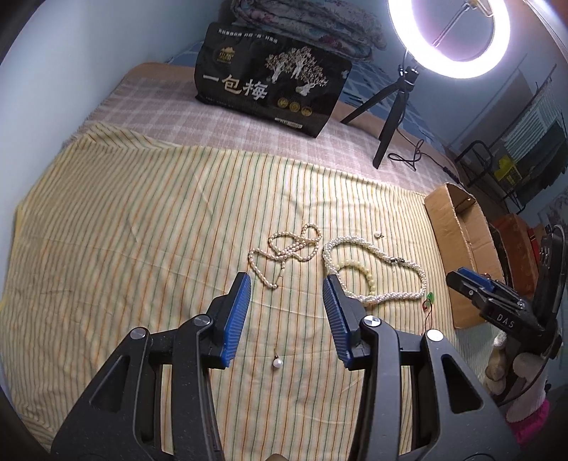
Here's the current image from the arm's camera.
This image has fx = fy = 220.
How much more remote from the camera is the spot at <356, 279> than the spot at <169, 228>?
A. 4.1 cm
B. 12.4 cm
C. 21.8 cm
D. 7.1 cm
A. 4.1 cm
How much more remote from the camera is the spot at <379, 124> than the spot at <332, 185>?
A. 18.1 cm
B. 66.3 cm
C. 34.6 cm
A. 18.1 cm
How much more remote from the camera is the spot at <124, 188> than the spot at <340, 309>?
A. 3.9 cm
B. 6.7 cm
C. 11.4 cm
C. 11.4 cm
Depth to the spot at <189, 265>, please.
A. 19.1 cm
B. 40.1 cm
A. 19.1 cm
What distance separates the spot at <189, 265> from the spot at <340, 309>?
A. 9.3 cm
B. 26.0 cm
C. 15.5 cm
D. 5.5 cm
C. 15.5 cm
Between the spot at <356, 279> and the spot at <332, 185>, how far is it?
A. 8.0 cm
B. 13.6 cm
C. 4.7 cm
B. 13.6 cm
